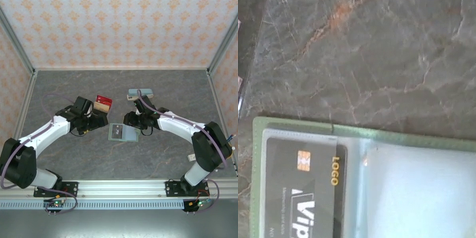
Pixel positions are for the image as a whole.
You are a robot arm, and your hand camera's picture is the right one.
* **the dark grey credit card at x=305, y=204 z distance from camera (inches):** 6.8
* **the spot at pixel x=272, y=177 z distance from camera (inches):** 7.2
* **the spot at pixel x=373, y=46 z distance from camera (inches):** 6.3
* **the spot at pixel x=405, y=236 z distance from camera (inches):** 5.7
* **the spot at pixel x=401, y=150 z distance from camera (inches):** 5.6
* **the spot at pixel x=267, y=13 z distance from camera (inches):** 7.5
